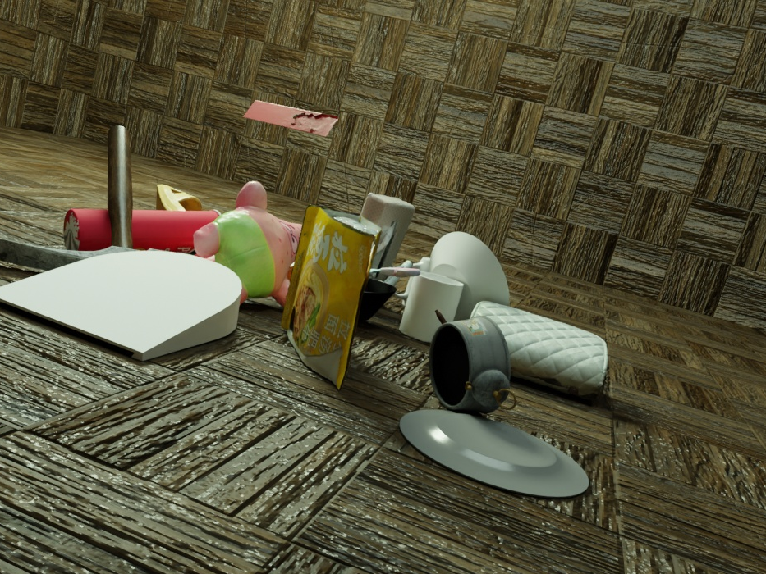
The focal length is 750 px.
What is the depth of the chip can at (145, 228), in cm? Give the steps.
Edge pixels: (65, 215), (215, 218)
Actual span across the line of sight ≈ 21.9 cm
Span in the image = √((215 − 65)² + (218 − 215)²) = 150 px
Depth = focal length × actual span ÷ span in the image = 750 × 21.9 ÷ 150 = 109.5 cm
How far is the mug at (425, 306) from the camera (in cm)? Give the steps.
Edge pixels: (440, 274), (421, 341)
Actual span across the line of sight ≈ 10.5 cm
Span in the image = √((440 − 421)² + (341 − 274)²) = 70 px
Depth = focal length × actual span ÷ span in the image = 750 × 10.5 ÷ 70 = 112.5 cm
